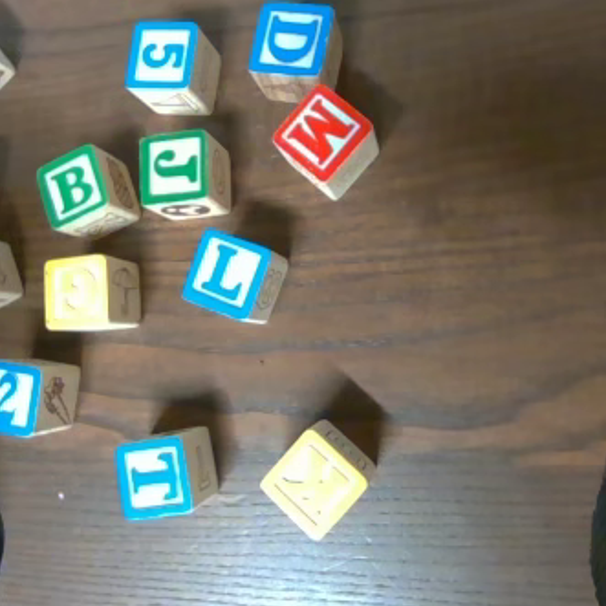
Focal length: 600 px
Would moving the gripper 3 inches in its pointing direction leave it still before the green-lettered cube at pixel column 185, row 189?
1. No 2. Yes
2.
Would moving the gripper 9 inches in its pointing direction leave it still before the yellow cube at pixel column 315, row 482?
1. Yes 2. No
2.
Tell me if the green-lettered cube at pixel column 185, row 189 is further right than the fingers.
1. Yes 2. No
2.
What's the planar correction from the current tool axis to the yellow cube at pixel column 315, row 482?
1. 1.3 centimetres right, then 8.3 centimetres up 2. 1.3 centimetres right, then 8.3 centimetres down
2.
